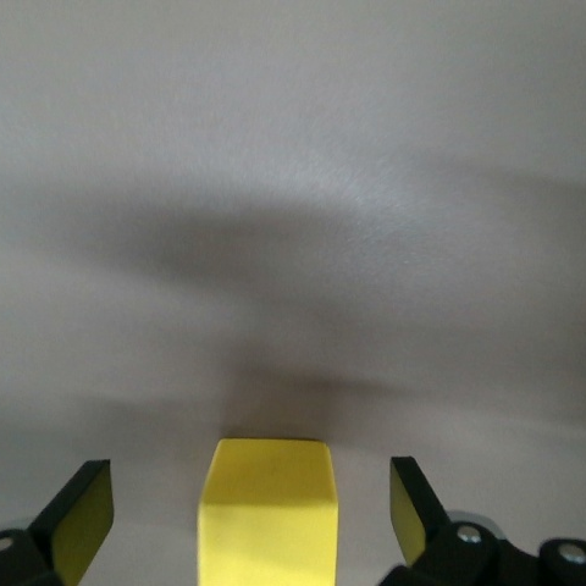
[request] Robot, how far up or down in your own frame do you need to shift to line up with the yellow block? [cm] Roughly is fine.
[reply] 1 cm down relative to the gripper axis.
